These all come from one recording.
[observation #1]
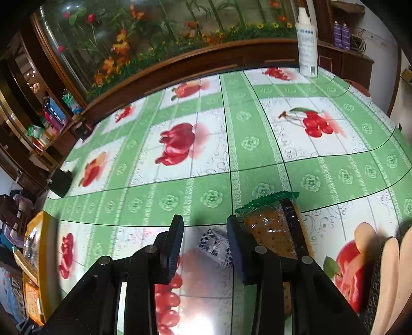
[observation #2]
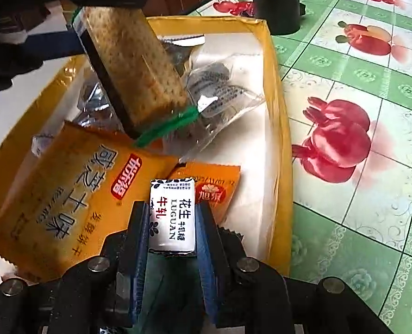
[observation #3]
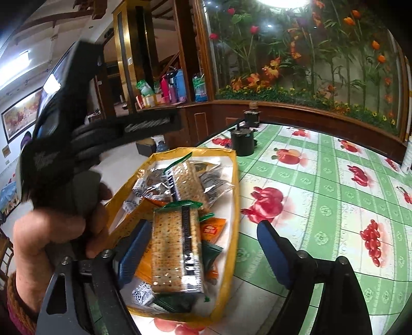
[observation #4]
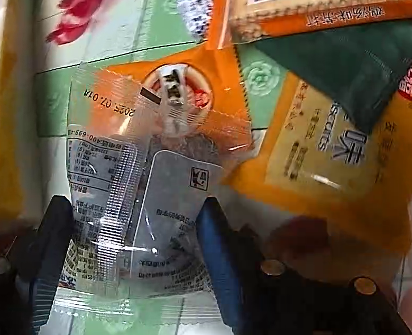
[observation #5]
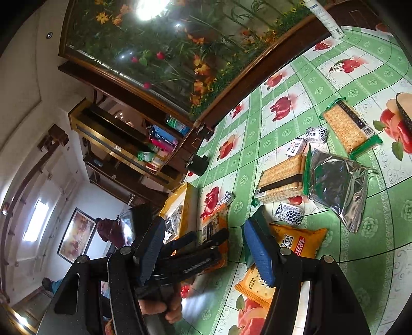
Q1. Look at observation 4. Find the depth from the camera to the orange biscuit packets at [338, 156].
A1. 0.120 m

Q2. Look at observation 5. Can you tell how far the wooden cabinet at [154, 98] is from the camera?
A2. 1.405 m

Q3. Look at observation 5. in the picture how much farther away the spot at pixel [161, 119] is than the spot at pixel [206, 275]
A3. 1.409 m

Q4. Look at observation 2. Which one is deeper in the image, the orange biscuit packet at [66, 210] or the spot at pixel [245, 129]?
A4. the spot at pixel [245, 129]

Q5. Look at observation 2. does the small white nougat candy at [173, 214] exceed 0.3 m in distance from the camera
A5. no

